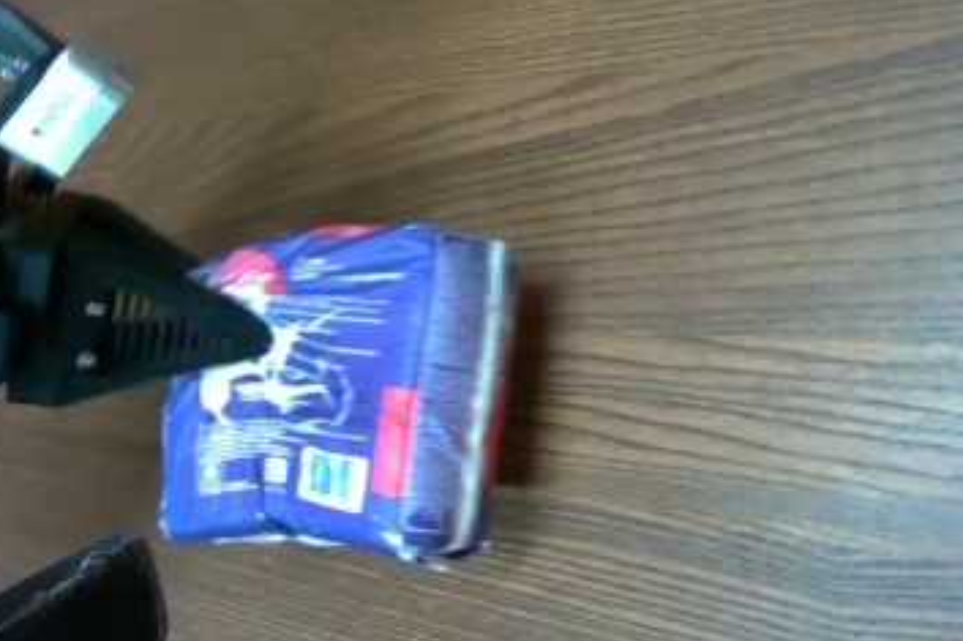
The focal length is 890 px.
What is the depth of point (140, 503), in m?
0.481
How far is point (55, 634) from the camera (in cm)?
7.6
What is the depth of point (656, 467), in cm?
34.8
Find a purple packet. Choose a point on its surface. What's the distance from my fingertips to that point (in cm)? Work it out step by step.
Where the fingertips would meet: pixel (581, 582), depth ~ 9.5 cm
Purple packet: pixel (328, 437), depth ~ 32.4 cm
Ahead = object depth - fingertip depth = 32.4 - 9.5 = 22.9 cm
Right of the fingertips ~ -9.3 cm
Down from the fingertips ~ 3.1 cm
Total distance = sqrt(ahead**2 + right**2 + down**2) = sqrt(22.9**2 + (-9.3)**2 + 3.1**2) = 24.9 cm
